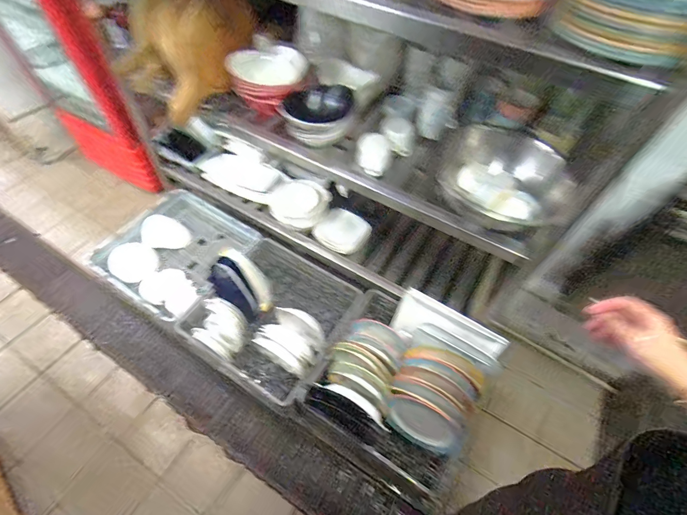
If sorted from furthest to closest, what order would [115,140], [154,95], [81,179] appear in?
[81,179], [115,140], [154,95]

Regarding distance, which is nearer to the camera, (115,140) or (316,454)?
(316,454)

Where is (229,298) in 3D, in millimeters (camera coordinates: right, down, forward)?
(-386, 137, 1181)

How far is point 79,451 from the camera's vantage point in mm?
1092

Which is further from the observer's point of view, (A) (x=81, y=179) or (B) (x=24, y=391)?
(A) (x=81, y=179)

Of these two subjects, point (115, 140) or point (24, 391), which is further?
point (115, 140)

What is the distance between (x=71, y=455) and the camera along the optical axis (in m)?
1.083

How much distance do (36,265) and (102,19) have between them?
100.7 cm

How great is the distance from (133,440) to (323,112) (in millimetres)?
1202

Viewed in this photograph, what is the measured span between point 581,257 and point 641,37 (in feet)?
2.253

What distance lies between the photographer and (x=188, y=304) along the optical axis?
126.1 centimetres

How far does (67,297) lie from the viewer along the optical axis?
1376 millimetres

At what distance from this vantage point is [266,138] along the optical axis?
1125 mm

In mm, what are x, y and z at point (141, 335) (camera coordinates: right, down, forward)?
(-762, 294, 1317)

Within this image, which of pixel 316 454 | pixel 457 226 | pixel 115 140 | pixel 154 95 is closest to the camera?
pixel 457 226

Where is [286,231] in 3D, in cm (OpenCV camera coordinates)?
(-23.0, -10.5, 140.8)

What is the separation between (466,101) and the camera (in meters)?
1.045

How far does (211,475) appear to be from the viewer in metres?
1.091

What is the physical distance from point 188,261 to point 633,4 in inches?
56.09

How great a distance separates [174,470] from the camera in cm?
109.2

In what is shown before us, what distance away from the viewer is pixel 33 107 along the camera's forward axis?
63.13 inches

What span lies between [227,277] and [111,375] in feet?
1.865

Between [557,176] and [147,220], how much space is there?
1439mm
